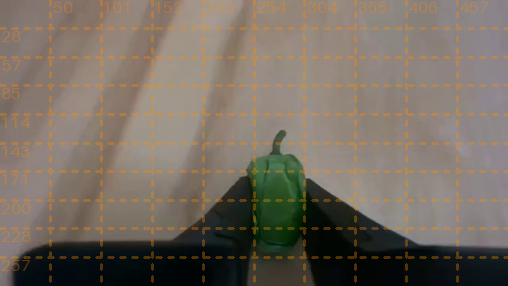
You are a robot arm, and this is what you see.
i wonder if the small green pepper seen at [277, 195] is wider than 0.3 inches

Yes

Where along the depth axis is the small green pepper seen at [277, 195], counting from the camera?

Roughly 3.5 inches

